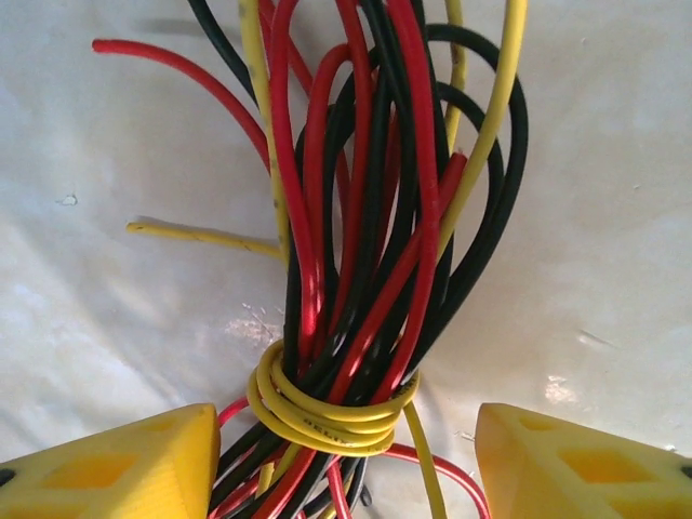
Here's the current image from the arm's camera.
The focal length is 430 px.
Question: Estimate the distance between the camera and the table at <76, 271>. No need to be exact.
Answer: 14cm

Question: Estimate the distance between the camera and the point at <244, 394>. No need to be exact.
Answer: 13cm

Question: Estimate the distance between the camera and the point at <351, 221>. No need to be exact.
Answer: 8cm

